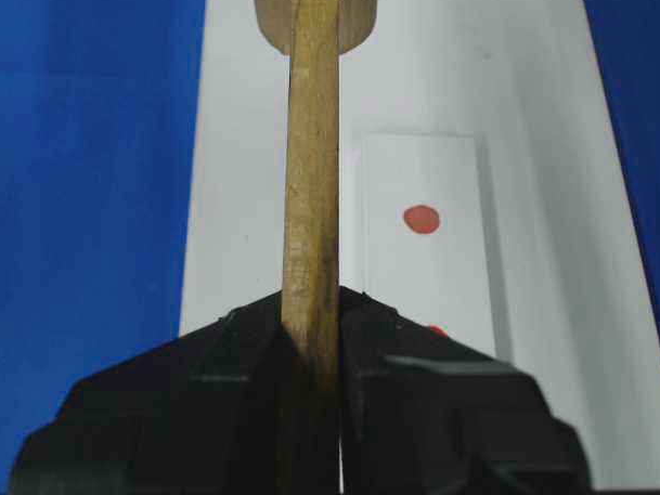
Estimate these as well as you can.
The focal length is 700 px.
What's the distance from my viewpoint to point 428,115 (centimetres)? Answer in JSON. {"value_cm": 39.4}
Can you tell how far point 453,330 is from the camera (centimetres)? Answer in JSON. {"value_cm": 32.0}
Find the distance between point 581,414 and point 489,82. I need it in centimetres. Answer in JSON. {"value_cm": 19.2}
Range to point 124,250 (centimetres)? Answer in JSON. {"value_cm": 35.0}
i need the depth for point 489,82
I need it in centimetres. Answer in JSON. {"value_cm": 40.7}
Camera distance of point 165,237 (centimetres)? Answer in JSON. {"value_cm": 35.5}
I'm wondering how far point 544,318 is from point 165,237. I need it in centimetres. Answer in JSON. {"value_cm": 19.2}
